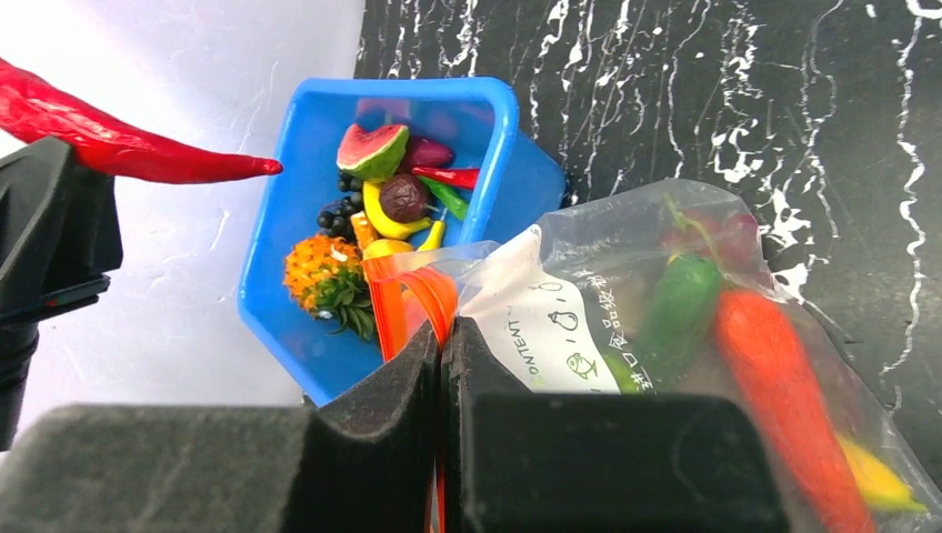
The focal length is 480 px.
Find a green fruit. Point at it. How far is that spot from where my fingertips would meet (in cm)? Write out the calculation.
Where the fingertips would meet: at (444, 327), depth ≈ 14.9 cm
Green fruit: at (371, 152), depth ≈ 52.5 cm
Ahead = object depth - fingertip depth = 52.5 - 14.9 = 37.6 cm
Right of the fingertips ≈ -10.1 cm
Down from the fingertips ≈ -14.7 cm
Distance = √(ahead² + right² + down²) = √(37.6² + (-10.1)² + (-14.7)²) = 41.6 cm
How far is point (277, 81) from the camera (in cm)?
70.3
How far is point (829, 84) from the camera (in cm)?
30.5
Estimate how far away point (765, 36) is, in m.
0.34
